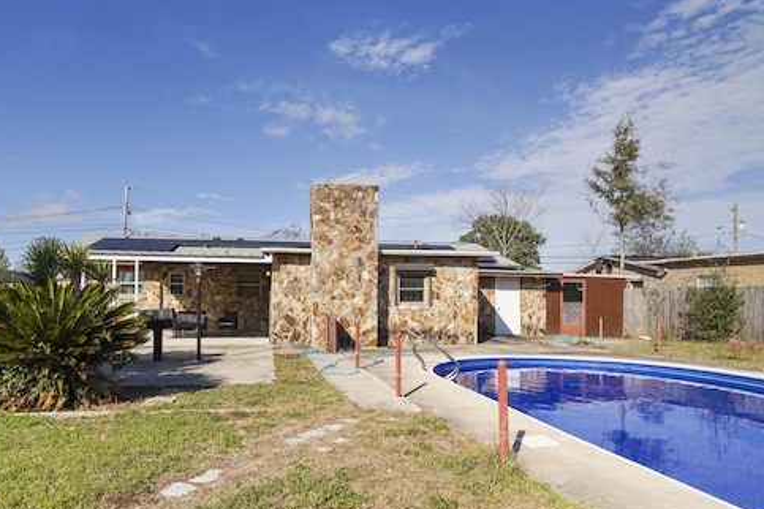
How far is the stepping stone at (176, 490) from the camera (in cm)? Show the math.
Opposite edges: (160, 491), (197, 488)
Actual size ≈ 29.1 cm
Size in pixels = √((197 - 160)² + (491 - 488)²) = 37 px
Focal length ≈ 520 px
Distance from the camera = focal length × actual size / size in pixels = 520 × 29.1 / 37 = 409.0 cm
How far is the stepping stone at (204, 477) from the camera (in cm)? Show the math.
Opposite edges: (193, 483), (220, 470)
Actual size ≈ 25.5 cm
Size in pixels = √((220 - 193)² + (483 - 470)²) = 30 px
Distance from the camera = focal length × actual size / size in pixels = 520 × 25.5 / 30 = 442.0 cm
